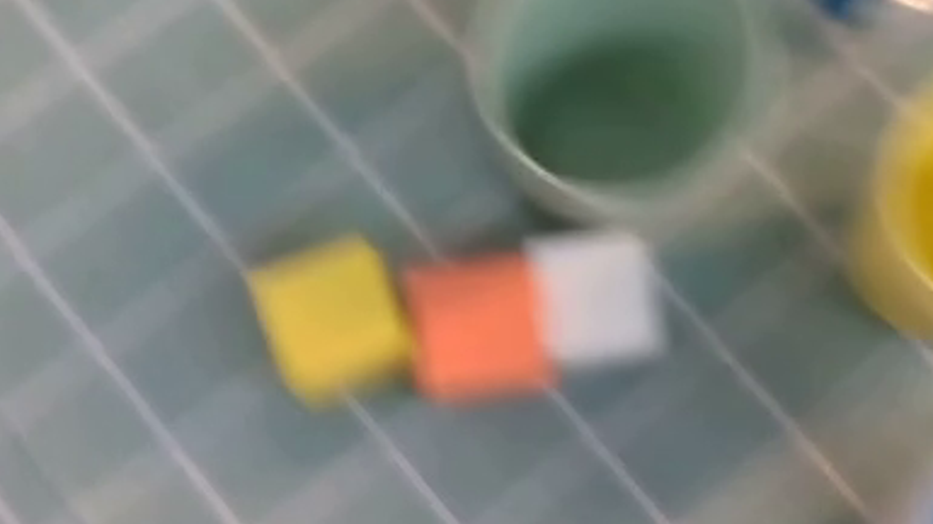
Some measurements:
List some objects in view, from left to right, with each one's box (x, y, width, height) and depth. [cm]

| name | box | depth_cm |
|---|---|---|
| yellow cube | [247, 238, 165, 167] | 41.5 |
| orange cube | [402, 255, 155, 148] | 41.5 |
| white cube | [526, 230, 140, 139] | 42.7 |

